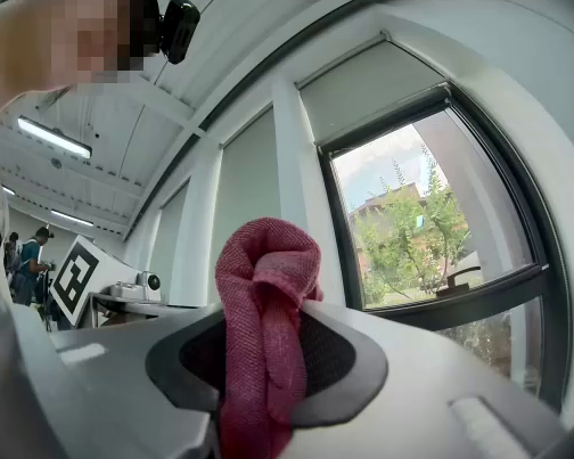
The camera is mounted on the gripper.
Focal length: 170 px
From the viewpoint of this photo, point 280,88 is 805 mm away.
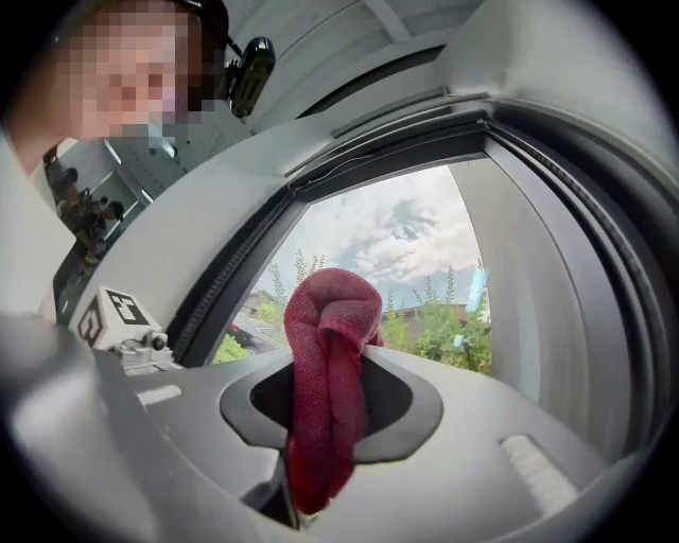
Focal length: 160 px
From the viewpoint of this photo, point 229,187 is 424 mm away.
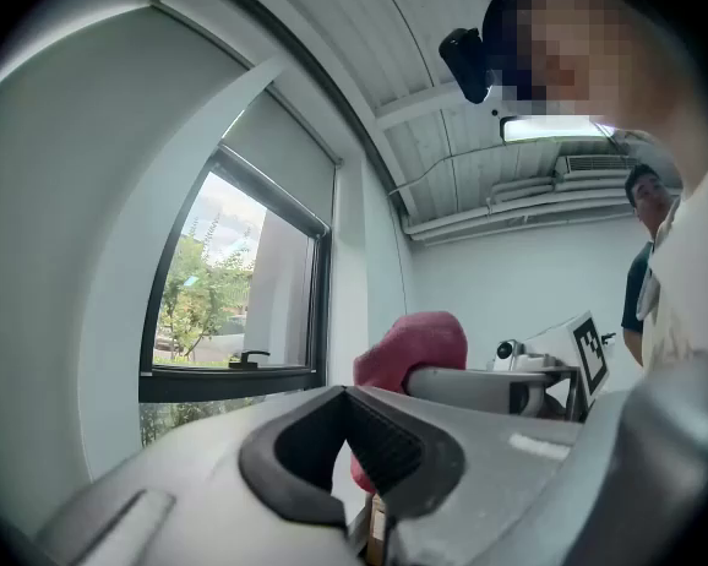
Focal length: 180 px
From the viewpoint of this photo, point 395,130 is 1325 mm away.
